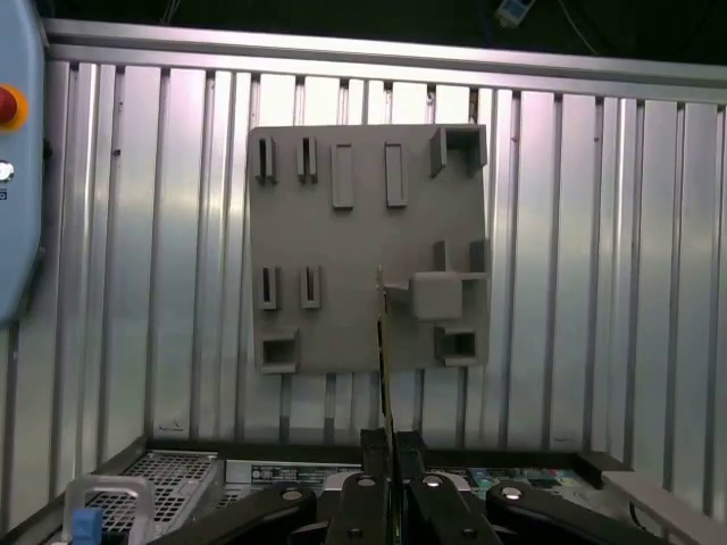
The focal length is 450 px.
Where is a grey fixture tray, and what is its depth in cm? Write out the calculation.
Position in the image: (349, 201)
Endpoints: (367, 126), (370, 369)
Size in pixels = sqrt((370 - 367)^2 + (369 - 126)^2) = 243 px
Real size ≈ 21.4 cm
Depth = focal length * real size / size in pixels = 450 * 21.4 / 243 = 39.6 cm
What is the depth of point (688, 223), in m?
0.416
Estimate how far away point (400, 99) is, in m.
0.406
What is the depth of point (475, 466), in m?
0.383
